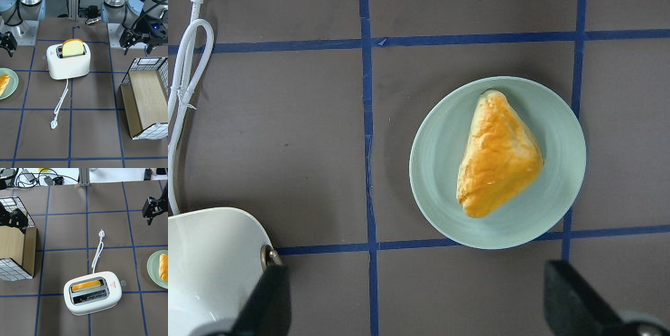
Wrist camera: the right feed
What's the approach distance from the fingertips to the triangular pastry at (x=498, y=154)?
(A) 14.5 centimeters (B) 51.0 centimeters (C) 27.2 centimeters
(C)
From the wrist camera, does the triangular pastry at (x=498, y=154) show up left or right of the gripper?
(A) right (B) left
(A)
